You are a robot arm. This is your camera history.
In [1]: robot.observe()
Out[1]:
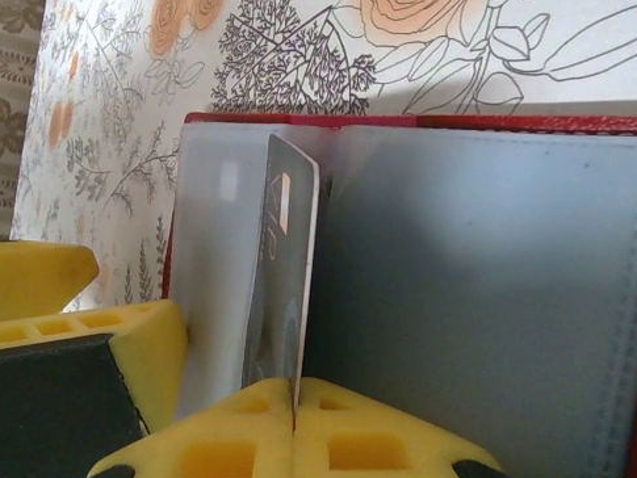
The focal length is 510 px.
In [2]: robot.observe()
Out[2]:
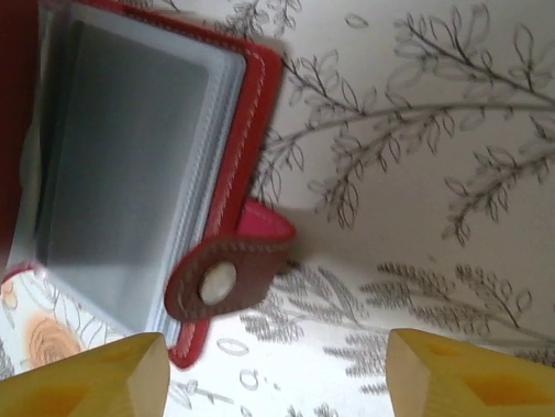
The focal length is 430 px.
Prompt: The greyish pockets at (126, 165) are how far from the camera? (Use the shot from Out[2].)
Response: The distance between the camera and the greyish pockets at (126, 165) comes out to 12.5 cm.

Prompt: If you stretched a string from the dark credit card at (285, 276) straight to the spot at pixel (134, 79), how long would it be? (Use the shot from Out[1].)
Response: The real-world distance between the dark credit card at (285, 276) and the spot at pixel (134, 79) is approximately 19.3 cm.

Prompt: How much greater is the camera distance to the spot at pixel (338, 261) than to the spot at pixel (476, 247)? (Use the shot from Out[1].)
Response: From the camera, the spot at pixel (338, 261) is more distant than the spot at pixel (476, 247) by 2.6 cm.

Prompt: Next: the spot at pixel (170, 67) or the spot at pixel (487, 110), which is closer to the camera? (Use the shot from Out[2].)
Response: Checking the spot at pixel (170, 67) against the spot at pixel (487, 110), the one with less depth is the spot at pixel (487, 110).

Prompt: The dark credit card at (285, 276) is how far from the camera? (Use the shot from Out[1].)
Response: The dark credit card at (285, 276) has a depth from the camera of 9.3 cm.

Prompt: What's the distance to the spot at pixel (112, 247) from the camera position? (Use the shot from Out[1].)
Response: The range from the camera to the spot at pixel (112, 247) is 24.5 cm.

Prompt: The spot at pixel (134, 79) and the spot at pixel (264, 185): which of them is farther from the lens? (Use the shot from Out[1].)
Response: Seen from the camera, of the spot at pixel (134, 79) and the spot at pixel (264, 185) the further one is the spot at pixel (134, 79).

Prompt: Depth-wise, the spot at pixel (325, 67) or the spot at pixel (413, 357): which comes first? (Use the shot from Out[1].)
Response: Measured from the camera, the closer of the spot at pixel (325, 67) and the spot at pixel (413, 357) is the spot at pixel (413, 357).

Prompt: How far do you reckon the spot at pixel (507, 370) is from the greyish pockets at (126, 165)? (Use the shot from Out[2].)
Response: The Euclidean distance from the spot at pixel (507, 370) to the greyish pockets at (126, 165) measures 10.5 cm.

